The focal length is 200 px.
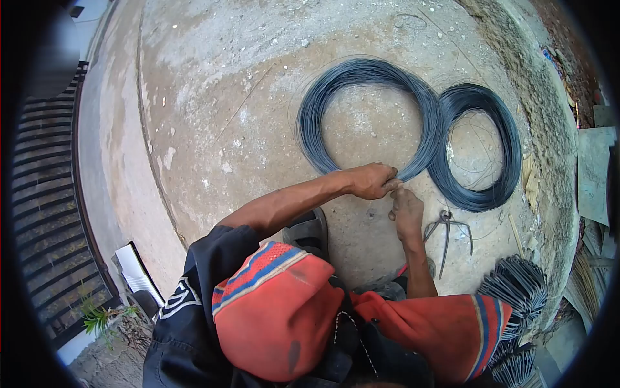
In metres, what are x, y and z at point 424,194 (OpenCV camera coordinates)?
(0.265, 0.007, 0.445)

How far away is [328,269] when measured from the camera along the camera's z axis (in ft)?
0.432

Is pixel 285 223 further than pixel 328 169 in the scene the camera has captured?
No

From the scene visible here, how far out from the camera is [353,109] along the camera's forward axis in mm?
440

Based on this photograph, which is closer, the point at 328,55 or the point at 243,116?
the point at 328,55

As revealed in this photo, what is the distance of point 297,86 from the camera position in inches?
17.85

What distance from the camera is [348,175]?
1.051 feet

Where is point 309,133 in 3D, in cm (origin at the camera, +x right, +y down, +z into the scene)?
(-1.8, -13.4, 44.3)

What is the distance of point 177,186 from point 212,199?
175 mm

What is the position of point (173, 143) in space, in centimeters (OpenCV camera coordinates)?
(-50.2, -16.9, 54.8)

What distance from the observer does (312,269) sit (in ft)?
0.416

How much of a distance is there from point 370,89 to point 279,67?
246 millimetres

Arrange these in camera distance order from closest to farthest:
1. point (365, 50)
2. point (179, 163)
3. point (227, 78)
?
point (365, 50) → point (227, 78) → point (179, 163)

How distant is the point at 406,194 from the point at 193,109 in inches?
25.84

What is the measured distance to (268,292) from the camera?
0.116 m

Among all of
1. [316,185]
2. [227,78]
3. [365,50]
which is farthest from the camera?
[227,78]

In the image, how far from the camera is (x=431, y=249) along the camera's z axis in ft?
1.502

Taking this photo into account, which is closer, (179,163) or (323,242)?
(323,242)

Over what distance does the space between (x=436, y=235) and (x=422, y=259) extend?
159 mm

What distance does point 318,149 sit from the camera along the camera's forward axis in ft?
1.495

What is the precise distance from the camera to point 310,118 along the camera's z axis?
17.09 inches

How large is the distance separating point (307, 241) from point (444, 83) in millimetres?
537

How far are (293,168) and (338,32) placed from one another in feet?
1.296
